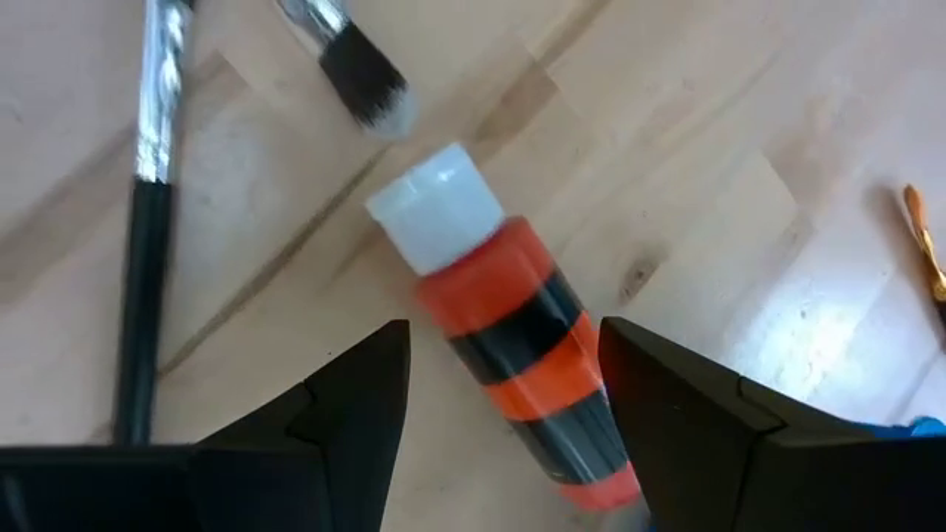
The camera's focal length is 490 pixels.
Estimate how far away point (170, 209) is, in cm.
11.1
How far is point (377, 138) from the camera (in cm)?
12.9
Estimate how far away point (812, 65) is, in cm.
17.9
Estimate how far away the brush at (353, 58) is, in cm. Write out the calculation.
Real span ~ 1.3 cm
Edge pixels: (328, 76), (372, 46)
Apparent span = sqrt((372 - 328)**2 + (76 - 46)**2) = 53 px
Depth = focal length * real span / apparent span = 490 * 1.3 / 53 = 12.0 cm
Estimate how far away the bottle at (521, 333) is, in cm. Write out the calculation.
Real span ~ 3.0 cm
Edge pixels: (470, 370), (574, 297)
Apparent span = sqrt((574 - 470)**2 + (370 - 297)**2) = 127 px
Depth = focal length * real span / apparent span = 490 * 3.0 / 127 = 11.6 cm
